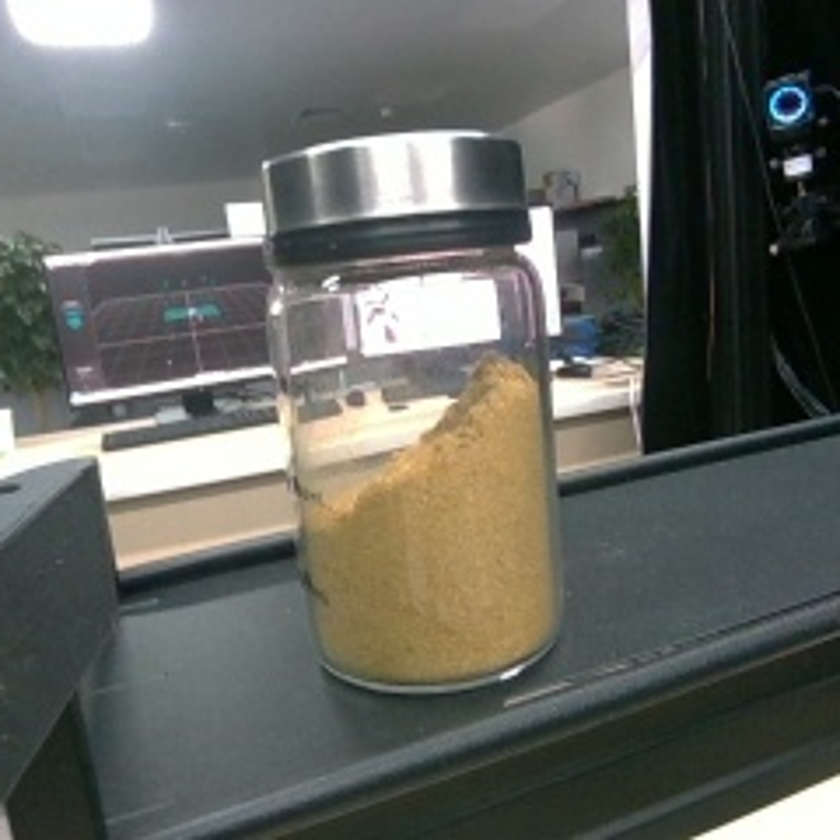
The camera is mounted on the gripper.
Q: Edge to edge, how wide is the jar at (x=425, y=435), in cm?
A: 5.8
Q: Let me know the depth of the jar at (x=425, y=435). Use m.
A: 0.150
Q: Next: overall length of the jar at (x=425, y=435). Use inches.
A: 4.4
